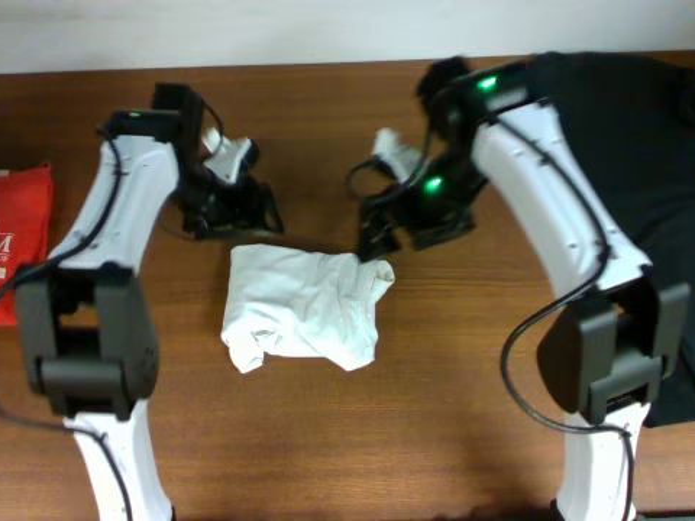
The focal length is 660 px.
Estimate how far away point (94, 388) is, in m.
0.539
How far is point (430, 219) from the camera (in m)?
0.716
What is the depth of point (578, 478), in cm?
63.6
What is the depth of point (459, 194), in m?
0.687
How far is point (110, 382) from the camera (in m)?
0.535
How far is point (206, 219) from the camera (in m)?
0.807
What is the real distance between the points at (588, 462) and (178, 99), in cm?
57.0
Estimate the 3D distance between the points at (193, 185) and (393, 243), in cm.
24.1
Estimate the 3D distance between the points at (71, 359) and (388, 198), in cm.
35.6
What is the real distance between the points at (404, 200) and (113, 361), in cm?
34.3
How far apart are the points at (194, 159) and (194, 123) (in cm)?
7.2
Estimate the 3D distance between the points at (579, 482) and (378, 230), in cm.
31.8
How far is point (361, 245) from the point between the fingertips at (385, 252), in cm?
5.9
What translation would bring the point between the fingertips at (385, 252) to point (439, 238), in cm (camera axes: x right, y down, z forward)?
5.6, -1.6, -6.1
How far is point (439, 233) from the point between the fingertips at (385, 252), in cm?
8.8
